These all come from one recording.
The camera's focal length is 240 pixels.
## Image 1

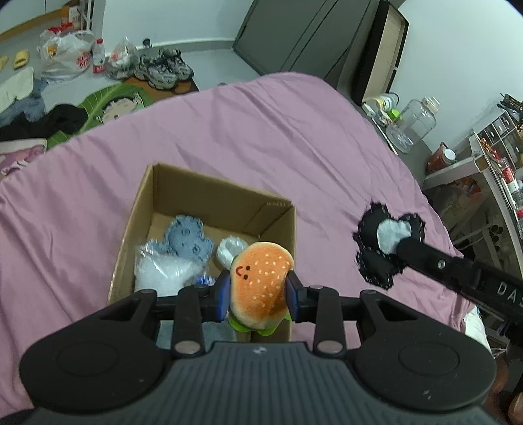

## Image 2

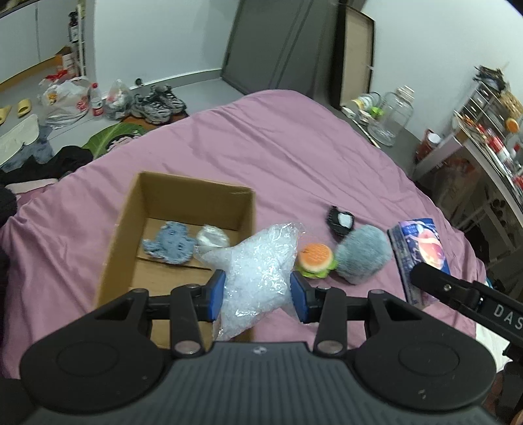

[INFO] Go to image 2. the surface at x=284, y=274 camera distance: 0.139 m
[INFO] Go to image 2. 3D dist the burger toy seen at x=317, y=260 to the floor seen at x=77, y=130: 1.287 m
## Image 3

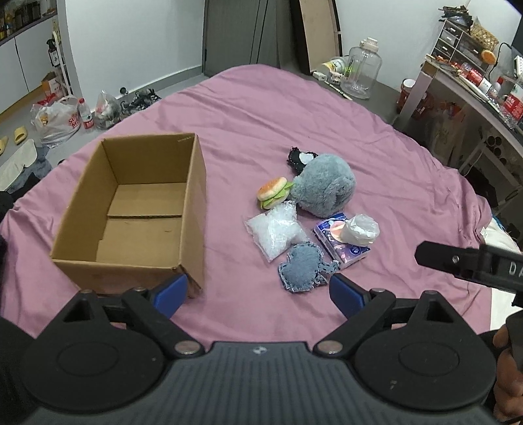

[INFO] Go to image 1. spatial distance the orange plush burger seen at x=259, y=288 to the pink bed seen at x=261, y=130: 0.339 m
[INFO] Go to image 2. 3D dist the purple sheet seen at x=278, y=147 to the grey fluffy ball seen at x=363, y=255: 0.290 m
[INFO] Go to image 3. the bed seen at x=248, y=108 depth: 0.509 m
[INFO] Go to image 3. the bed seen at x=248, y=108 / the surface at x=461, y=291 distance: 0.571 m
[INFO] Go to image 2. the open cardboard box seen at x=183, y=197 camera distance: 0.305 m
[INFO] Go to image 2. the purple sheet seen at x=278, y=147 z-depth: 0.496 m
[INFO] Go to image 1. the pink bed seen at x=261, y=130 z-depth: 0.412 m
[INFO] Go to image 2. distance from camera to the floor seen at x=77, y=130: 0.937 m
